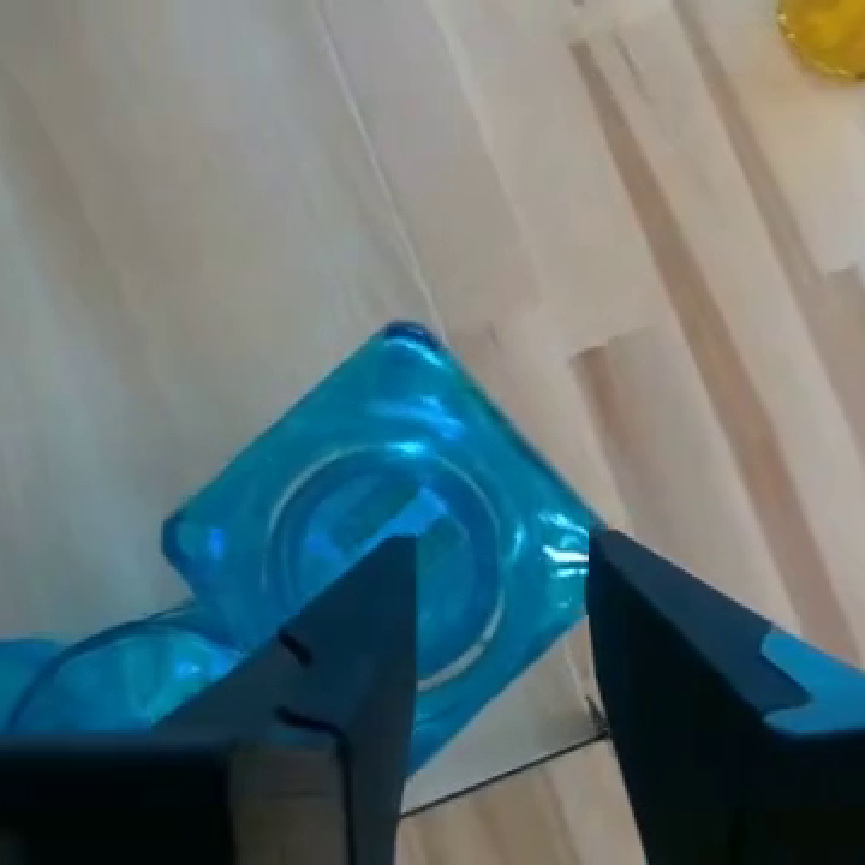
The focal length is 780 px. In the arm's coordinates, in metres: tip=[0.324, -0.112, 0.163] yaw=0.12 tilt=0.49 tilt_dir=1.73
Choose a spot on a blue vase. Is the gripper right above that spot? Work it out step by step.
Blue vase: at (392, 457)
Where the gripper would land: (467, 549)
Offset right in the image ≈ -0.018 m
Offset up in the image ≈ 0.018 m
Image right, in the arm's axes = (cos(yaw), sin(yaw)) = (cos(0.12), sin(0.12)) = (0.993, 0.120)
Image up, in the arm's axes = (-sin(yaw), cos(yaw)) = (-0.120, 0.993)
Move = offset right × image right + offset up × image up = -0.018 × (0.993, 0.120) + 0.018 × (-0.120, 0.993) = (-0.020, 0.016) m
Goal = tip + move = (0.324, -0.112) + (-0.020, 0.016) = (0.304, -0.096) m
Distance to move = √((-0.020)² + 0.016²) = 0.026 m
Lined up (within 0.02 m)? 0.026 ≥ 0.02, so no
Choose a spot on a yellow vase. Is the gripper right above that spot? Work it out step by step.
Yellow vase: at (856, 37)
Where the gripper would land: (467, 549)
Offset right in the image ≈ 0.140 m
Offset up in the image ≈ 0.185 m
Image right, in the arm's axes = (cos(yaw), sin(yaw)) = (cos(0.12), sin(0.12)) = (0.993, 0.120)
Image up, in the arm's axes = (-sin(yaw), cos(yaw)) = (-0.120, 0.993)
Move = offset right × image right + offset up × image up = 0.140 × (0.993, 0.120) + 0.185 × (-0.120, 0.993) = (0.117, 0.201) m
Goal = tip + move = (0.324, -0.112) + (0.117, 0.201) = (0.441, 0.089) m
Distance to move = √(0.117² + 0.201²) = 0.233 m
Lined up (within 0.02 m)? 0.233 ≥ 0.02, so no
